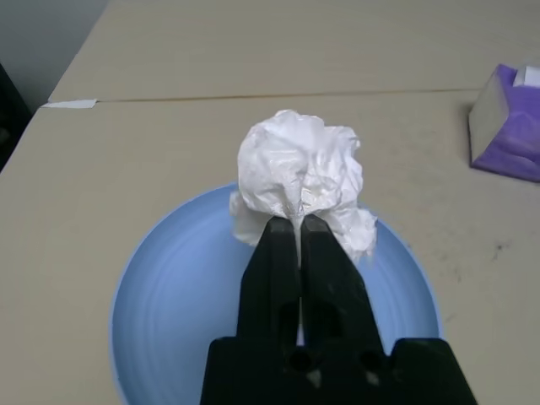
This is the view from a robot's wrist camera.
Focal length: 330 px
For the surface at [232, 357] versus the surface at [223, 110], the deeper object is the surface at [223, 110].
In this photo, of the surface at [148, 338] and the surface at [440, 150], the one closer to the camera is the surface at [148, 338].
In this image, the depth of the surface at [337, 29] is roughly 52 centimetres.
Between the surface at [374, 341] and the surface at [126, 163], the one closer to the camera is the surface at [374, 341].
